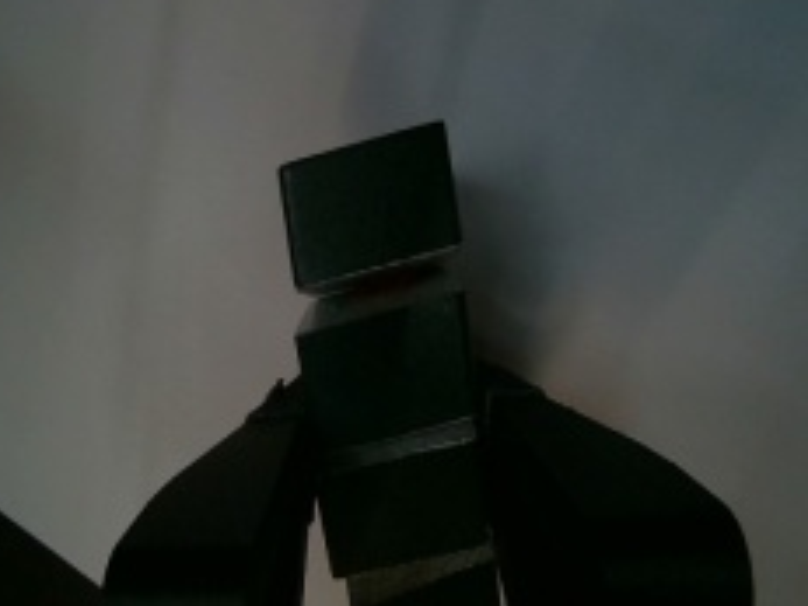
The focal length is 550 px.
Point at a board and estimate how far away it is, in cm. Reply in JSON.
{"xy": [610, 89], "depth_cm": 14.8}
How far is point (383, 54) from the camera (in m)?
0.167
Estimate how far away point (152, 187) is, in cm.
20.9
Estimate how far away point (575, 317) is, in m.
0.166
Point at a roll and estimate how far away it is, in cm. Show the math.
Position in the image: (379, 211)
Endpoints: (287, 233), (452, 186)
Size in pixels = sqrt((452 - 287)^2 + (233 - 186)^2) = 172 px
Actual size: about 3.4 cm
Depth = focal length * actual size / size in pixels = 550 * 3.4 / 172 = 10.9 cm
